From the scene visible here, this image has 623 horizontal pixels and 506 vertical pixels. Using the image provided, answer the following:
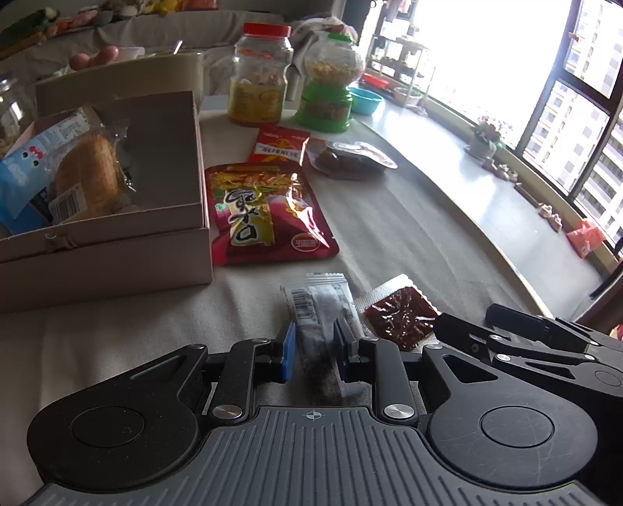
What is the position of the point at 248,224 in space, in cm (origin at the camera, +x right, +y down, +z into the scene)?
(-4.8, -2.4, 21.1)

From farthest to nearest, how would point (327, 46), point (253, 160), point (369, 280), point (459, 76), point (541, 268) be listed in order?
1. point (459, 76)
2. point (541, 268)
3. point (327, 46)
4. point (253, 160)
5. point (369, 280)

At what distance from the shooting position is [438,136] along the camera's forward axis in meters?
2.311

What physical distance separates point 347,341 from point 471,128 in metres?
2.866

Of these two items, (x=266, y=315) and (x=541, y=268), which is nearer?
(x=266, y=315)

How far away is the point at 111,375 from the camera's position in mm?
126

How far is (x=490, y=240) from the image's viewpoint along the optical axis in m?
0.275

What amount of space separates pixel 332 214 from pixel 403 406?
8.43 inches

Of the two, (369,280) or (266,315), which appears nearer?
(266,315)

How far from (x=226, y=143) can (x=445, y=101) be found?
121.77 inches

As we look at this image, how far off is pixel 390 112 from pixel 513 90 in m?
1.272

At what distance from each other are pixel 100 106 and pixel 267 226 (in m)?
0.227

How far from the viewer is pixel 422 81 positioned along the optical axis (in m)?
2.665

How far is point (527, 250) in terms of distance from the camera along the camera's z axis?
1364 mm

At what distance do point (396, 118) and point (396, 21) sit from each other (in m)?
1.352

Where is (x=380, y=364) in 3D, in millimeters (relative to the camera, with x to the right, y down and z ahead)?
(21, 33, 83)

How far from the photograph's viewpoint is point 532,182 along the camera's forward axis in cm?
190.0

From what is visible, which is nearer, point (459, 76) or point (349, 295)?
point (349, 295)

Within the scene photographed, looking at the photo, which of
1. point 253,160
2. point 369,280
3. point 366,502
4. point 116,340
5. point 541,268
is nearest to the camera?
point 366,502

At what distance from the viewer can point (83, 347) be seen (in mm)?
130

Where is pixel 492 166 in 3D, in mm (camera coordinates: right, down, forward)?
(1507, -758, 2009)

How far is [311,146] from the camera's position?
1.088 ft

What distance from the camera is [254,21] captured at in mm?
1442
